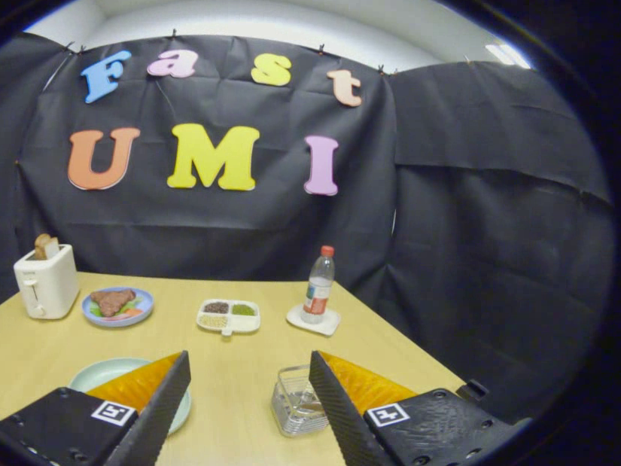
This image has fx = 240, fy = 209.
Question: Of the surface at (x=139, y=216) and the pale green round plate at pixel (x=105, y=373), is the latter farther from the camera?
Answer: No

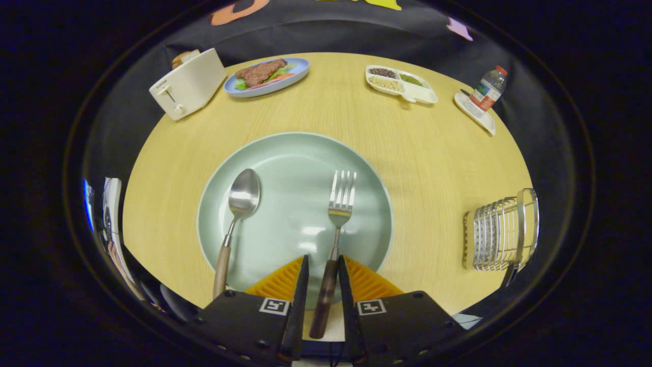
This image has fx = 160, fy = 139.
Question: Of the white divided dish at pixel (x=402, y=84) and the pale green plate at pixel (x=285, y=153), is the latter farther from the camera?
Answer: No

